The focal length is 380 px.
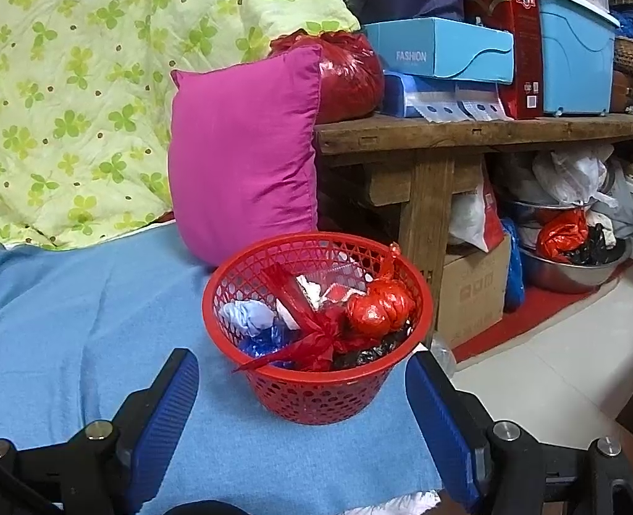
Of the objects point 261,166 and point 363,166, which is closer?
point 261,166

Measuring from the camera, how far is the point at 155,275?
69.9cm

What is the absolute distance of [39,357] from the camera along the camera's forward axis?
1.626 feet

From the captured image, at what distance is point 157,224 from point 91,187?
0.274 metres

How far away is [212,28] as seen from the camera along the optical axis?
0.742 m

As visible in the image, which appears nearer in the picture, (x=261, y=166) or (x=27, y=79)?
(x=261, y=166)

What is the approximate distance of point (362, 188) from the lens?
67.9 cm

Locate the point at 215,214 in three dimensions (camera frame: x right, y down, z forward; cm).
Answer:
(-15.7, -6.7, 57.3)

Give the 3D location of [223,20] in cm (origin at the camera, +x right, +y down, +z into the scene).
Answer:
(-20.5, -54.1, 72.5)

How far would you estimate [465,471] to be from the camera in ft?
0.248

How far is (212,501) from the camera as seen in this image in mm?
322

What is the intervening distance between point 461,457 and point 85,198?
3.882 ft

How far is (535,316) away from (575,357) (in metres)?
0.203

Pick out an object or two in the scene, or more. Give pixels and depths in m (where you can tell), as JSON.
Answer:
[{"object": "blue blanket", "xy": [63, 310], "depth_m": 0.619}, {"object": "red plastic basket", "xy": [323, 392]}, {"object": "knotted red bag", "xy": [379, 302], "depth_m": 0.376}, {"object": "wooden bench", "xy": [477, 131], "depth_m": 0.633}]

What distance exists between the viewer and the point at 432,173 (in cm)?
67.0

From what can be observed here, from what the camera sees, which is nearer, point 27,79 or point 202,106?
point 202,106

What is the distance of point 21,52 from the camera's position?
2.732 ft

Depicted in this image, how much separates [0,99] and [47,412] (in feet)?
3.613
